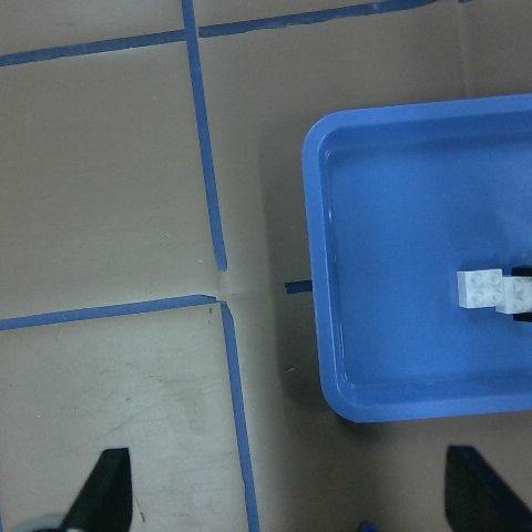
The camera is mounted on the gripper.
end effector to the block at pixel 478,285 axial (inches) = 11.2
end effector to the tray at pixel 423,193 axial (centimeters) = 31.1
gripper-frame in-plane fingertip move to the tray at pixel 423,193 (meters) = right 0.143, then up 0.092
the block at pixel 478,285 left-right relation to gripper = right
